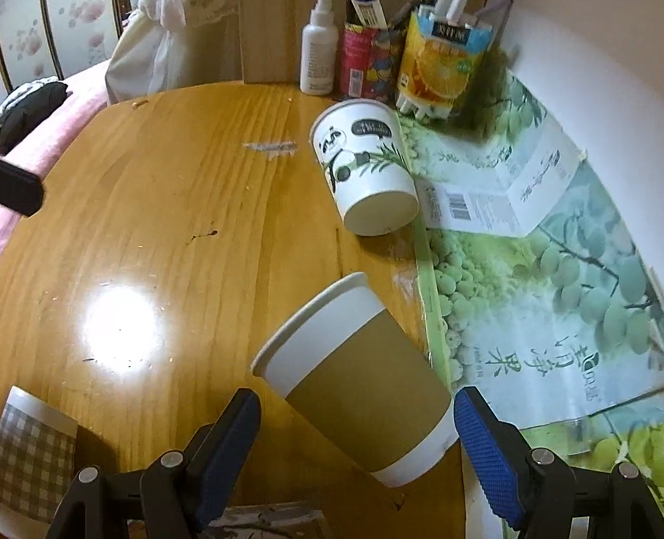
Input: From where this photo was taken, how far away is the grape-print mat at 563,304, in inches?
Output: 7.5
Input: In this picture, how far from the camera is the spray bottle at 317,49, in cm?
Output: 30.7
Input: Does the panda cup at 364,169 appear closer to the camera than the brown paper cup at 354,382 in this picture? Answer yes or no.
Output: no
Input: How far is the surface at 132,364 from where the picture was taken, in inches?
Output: 6.7
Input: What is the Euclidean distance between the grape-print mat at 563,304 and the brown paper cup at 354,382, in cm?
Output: 17.8
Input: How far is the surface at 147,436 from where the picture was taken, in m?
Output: 0.147
